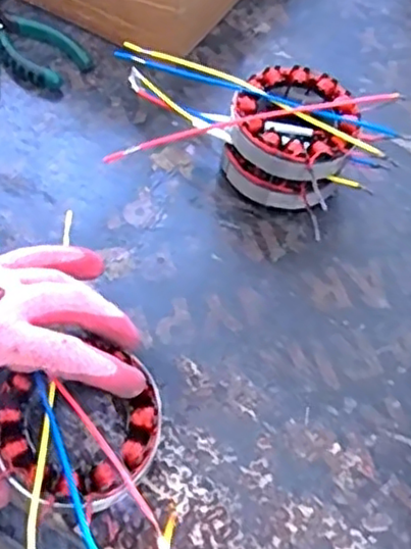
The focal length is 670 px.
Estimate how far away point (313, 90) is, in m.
0.45
